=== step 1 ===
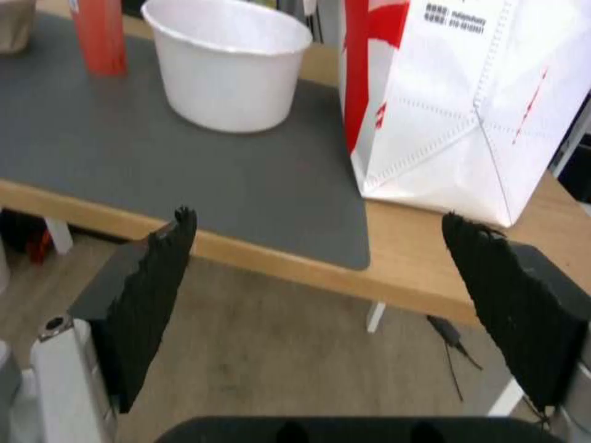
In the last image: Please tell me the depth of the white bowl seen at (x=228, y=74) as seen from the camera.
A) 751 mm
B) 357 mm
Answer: B
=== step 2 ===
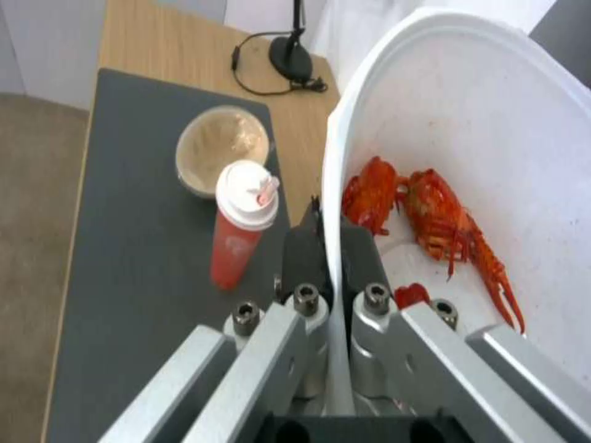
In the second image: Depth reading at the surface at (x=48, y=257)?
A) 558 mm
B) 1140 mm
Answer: B
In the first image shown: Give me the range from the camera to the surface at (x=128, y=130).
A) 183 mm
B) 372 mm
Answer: B
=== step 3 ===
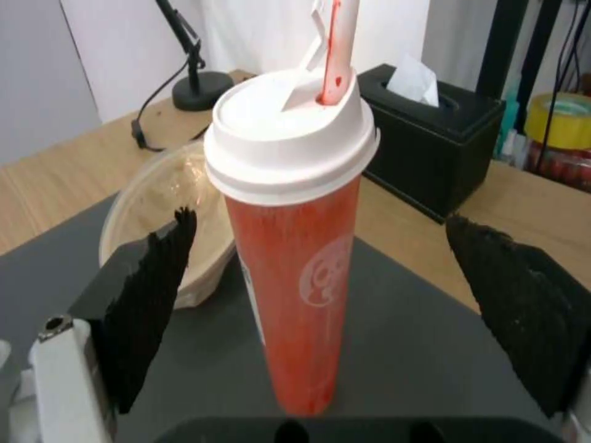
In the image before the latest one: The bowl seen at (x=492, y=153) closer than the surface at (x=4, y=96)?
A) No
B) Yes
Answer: B
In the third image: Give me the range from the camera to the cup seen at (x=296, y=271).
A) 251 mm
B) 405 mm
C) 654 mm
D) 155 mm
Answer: D
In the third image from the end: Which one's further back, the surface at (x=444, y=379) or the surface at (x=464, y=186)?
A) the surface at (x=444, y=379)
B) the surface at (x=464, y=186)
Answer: A
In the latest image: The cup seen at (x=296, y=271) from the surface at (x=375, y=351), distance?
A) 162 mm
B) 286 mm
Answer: A
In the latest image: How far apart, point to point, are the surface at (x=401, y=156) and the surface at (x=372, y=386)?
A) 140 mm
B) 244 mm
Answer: B
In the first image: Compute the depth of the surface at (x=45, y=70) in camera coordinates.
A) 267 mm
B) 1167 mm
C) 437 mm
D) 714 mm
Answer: C
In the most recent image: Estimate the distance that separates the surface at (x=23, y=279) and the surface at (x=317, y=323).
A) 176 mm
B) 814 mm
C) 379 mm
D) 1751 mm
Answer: C
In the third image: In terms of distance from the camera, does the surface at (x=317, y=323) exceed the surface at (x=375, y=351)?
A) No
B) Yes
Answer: A
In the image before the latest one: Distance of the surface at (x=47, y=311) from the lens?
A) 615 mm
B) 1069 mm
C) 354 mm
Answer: B
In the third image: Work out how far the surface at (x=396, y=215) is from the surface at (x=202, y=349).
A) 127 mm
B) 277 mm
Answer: B
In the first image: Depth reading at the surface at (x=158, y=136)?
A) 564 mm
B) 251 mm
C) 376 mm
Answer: C
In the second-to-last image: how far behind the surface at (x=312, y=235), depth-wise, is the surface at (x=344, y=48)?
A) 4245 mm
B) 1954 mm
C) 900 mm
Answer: C
